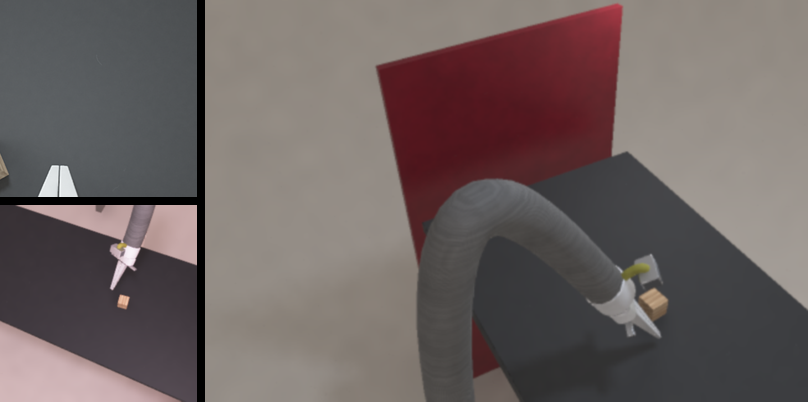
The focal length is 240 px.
Compute the depth of the spot at 147,70 in camera coordinates. Write numbers in words. Twenty-three centimetres
Compute the depth of the spot at 146,185 in camera coordinates. Write numbers in words. Eighteen centimetres
Compute the depth of the spot at 139,41 in camera coordinates. Write numbers in words. Twenty-five centimetres
Compute the depth of the spot at 122,99 in camera coordinates. Write numbers in words. Twenty-two centimetres
